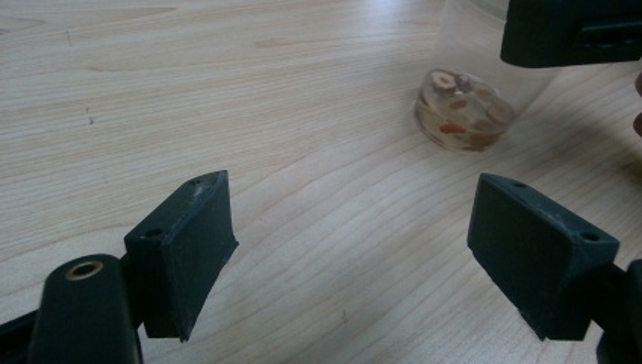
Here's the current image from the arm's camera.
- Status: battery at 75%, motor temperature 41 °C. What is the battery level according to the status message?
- The battery is at 75%.
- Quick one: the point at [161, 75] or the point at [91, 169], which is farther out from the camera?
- the point at [161, 75]
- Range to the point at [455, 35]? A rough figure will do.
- roughly 15 cm
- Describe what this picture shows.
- Two black gripper jaws are open over a light wood-grain table, with a clear cup holding some brownish and reddish contents near the upper right and another dark object partly in view beside it.
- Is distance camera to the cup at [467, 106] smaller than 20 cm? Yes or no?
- yes
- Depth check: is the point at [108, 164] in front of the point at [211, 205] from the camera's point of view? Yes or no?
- no
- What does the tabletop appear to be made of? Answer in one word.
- Wood
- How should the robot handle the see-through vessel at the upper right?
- Grip it gently and keep it upright so that it isn't crushed and nothing inside spills.
